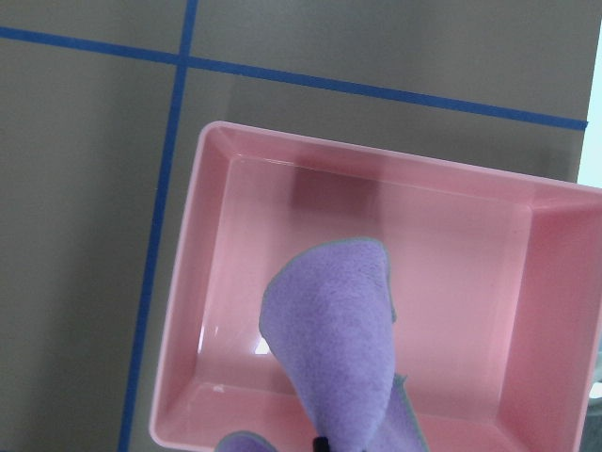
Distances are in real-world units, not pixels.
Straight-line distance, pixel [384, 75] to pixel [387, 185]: 10.8cm.
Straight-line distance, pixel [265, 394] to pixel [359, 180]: 22.4cm.
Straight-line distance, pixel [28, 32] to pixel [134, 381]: 34.7cm.
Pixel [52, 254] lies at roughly 41.3cm from the camera.
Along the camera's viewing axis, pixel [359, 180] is 42.0cm out.
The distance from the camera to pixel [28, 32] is 40.9cm.
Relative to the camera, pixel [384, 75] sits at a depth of 42.5cm.
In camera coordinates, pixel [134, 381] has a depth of 41.8cm.
